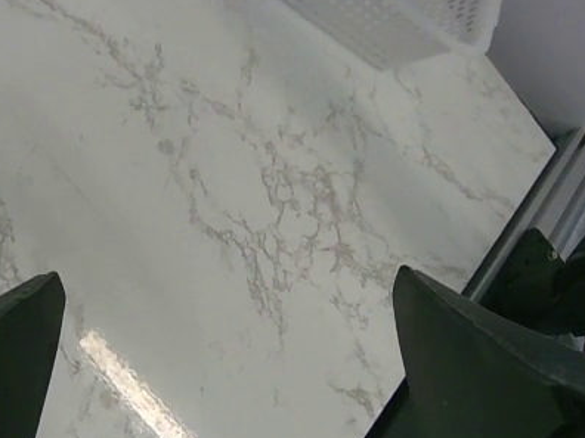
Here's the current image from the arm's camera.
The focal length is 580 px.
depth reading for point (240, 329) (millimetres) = 442
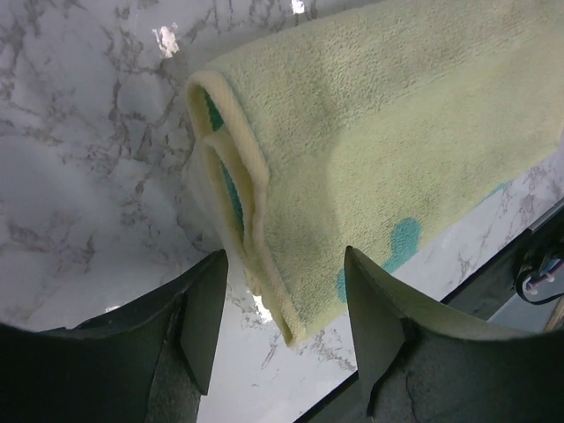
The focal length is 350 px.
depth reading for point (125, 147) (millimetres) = 110
